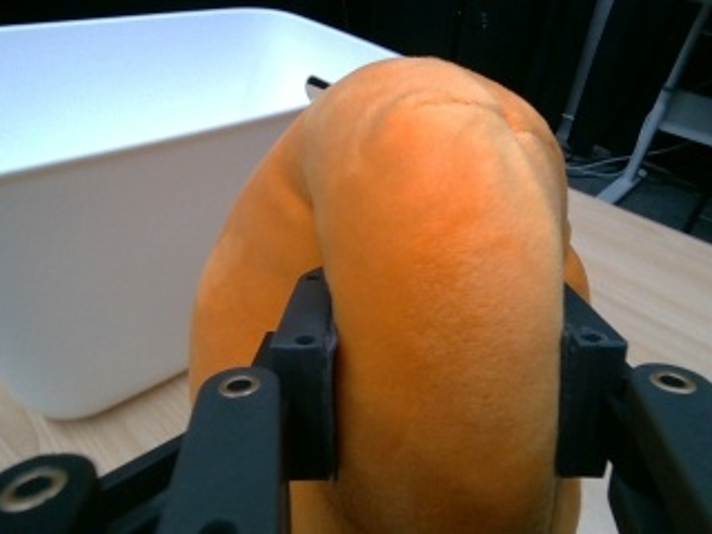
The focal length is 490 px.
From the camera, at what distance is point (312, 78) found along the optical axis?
371 millimetres

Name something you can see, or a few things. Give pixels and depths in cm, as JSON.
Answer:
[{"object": "bin wall", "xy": [58, 277], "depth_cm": 19.8}, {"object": "soft orange fabric", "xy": [437, 290], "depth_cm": 6.6}]

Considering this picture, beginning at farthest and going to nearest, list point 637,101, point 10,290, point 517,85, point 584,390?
1. point 517,85
2. point 637,101
3. point 10,290
4. point 584,390

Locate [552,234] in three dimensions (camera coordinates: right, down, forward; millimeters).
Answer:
(29, -5, 70)

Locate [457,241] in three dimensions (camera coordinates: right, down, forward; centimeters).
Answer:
(1.4, -0.3, 6.6)

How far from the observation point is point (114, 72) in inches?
13.07

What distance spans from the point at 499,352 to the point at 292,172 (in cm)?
5.4

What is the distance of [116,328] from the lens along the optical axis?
0.229 meters

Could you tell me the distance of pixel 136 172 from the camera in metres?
0.193

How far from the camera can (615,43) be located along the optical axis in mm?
1729

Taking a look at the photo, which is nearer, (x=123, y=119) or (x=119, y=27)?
(x=119, y=27)

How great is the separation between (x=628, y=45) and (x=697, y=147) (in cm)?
45.8

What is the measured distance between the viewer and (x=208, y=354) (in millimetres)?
122

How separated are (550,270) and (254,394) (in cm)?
4.5

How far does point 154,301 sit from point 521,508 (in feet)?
0.675

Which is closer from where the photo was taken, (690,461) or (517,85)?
(690,461)

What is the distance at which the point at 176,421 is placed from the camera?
10.23 inches

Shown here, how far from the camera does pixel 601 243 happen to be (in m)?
0.408
